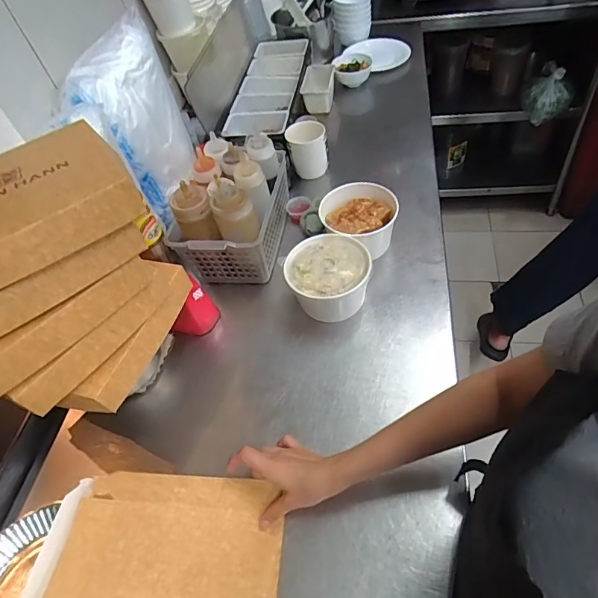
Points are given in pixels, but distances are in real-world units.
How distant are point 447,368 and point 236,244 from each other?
1.218 ft

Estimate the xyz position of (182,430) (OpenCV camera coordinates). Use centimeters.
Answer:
(-17.2, 19.7, 64.2)

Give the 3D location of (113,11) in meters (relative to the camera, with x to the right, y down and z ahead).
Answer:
(-0.361, -0.564, 0.895)

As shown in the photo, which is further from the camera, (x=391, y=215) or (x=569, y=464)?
(x=391, y=215)

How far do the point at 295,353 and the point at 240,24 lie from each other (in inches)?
39.50

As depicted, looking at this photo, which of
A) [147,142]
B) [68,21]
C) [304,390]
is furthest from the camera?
[68,21]

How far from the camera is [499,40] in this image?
1.58 m

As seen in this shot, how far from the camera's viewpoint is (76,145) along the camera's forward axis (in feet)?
1.72

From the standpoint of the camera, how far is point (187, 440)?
2.066ft

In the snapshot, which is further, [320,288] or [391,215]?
[391,215]

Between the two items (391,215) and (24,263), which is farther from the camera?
(391,215)

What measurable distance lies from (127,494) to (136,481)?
0.02m

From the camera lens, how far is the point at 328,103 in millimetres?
1108

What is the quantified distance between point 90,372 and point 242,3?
1.18m

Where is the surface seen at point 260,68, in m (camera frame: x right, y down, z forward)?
(-0.098, -0.610, 1.173)

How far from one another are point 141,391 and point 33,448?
15.7 cm

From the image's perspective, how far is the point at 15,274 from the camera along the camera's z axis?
1.407 ft

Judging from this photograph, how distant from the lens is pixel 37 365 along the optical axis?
473 millimetres

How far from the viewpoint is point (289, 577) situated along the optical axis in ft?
1.57

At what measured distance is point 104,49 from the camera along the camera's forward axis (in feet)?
2.30

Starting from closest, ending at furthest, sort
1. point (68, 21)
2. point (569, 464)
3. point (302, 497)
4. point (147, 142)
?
point (569, 464) < point (302, 497) < point (147, 142) < point (68, 21)

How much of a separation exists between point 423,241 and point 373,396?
32.7cm

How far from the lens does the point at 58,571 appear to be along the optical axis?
1.530 ft
